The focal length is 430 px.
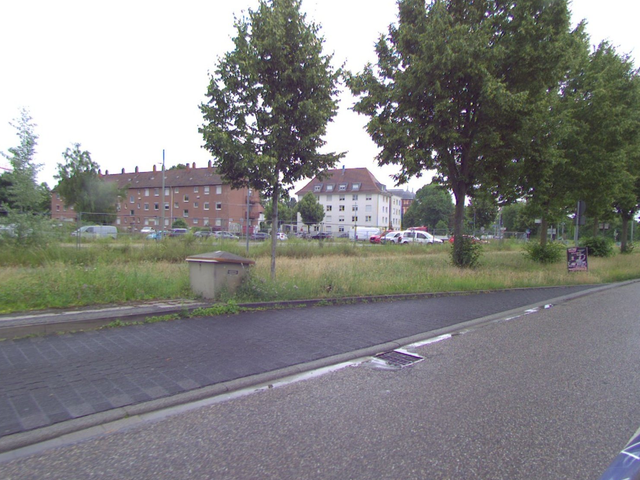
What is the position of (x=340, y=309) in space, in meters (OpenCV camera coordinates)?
(0.39, 1.32, 8.48)

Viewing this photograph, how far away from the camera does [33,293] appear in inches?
297

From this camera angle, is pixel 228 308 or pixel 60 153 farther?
pixel 60 153

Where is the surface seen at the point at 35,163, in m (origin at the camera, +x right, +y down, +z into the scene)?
(-11.47, -2.97, 16.53)

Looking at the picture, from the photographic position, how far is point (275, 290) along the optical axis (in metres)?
8.55

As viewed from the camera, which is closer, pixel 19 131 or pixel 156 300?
pixel 156 300

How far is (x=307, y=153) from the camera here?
1166 cm

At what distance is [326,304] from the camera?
29.0 ft

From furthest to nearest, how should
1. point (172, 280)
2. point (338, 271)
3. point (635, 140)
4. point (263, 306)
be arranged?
point (635, 140)
point (338, 271)
point (172, 280)
point (263, 306)

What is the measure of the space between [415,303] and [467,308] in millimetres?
1042

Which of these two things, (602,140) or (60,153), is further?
(60,153)

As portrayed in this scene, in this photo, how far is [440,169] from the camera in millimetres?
20323

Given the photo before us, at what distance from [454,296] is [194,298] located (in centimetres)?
629

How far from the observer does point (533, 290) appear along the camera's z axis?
41.0ft

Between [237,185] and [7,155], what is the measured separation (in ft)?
38.1

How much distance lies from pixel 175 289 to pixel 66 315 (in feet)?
9.38

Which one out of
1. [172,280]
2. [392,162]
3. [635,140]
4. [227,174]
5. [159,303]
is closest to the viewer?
[159,303]

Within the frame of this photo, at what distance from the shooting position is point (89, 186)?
59297 mm

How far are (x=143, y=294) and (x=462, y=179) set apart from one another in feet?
45.3

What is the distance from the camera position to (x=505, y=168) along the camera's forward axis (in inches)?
800

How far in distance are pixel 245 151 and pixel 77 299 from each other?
18.8 ft

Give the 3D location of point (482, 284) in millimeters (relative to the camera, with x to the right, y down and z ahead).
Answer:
(4617, 1239, 12570)

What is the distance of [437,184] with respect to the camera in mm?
19964
